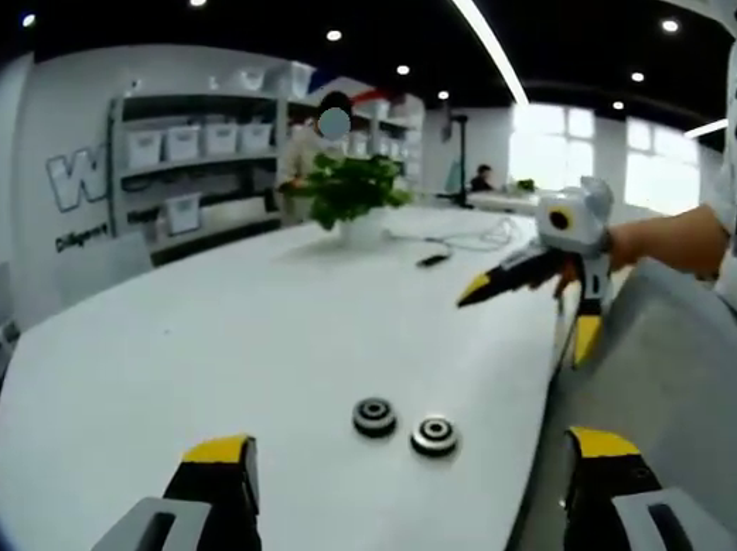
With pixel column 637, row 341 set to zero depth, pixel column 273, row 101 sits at 202 cm.
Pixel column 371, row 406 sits 28 cm from the camera.
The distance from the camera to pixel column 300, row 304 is 56 cm.
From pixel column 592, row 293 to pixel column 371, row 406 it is 27 cm.
